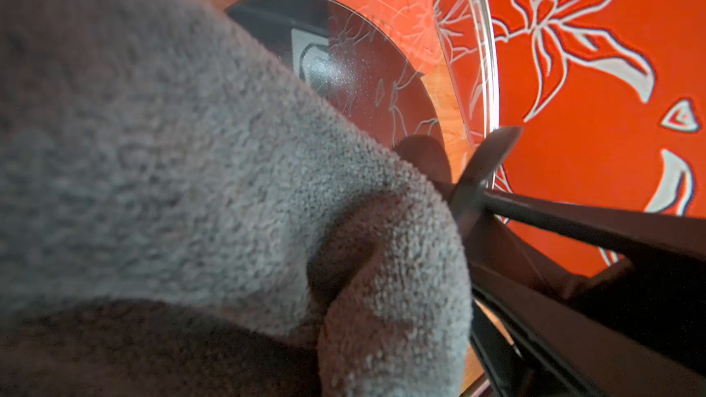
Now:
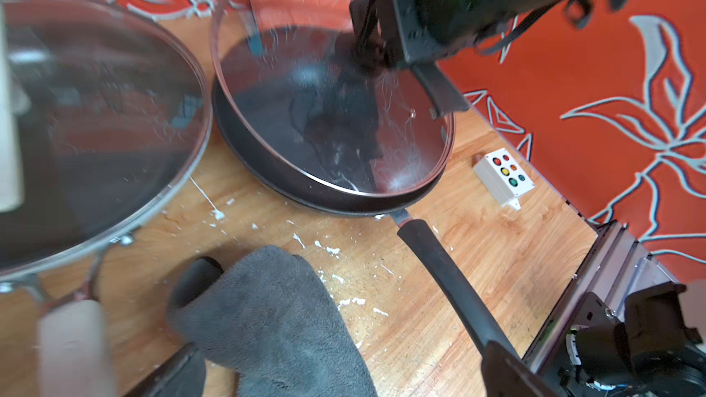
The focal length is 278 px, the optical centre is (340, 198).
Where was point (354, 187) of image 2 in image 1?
moved
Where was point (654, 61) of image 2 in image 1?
[661, 201]
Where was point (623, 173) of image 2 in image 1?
hidden
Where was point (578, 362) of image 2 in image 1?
out of view
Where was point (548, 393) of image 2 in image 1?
on the gripper
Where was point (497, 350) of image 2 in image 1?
on the gripper
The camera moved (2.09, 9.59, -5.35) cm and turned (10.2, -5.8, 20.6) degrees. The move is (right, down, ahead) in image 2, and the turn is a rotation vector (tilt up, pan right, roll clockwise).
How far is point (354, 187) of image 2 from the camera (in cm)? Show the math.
Same point in image 1: it moved, so can't triangulate
Depth ~ 27.1 cm
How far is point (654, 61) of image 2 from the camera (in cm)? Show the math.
Same point in image 1: (661, 201)
Lens distortion: small, but non-square pixels can throw off triangulation
Depth ~ 43.4 cm
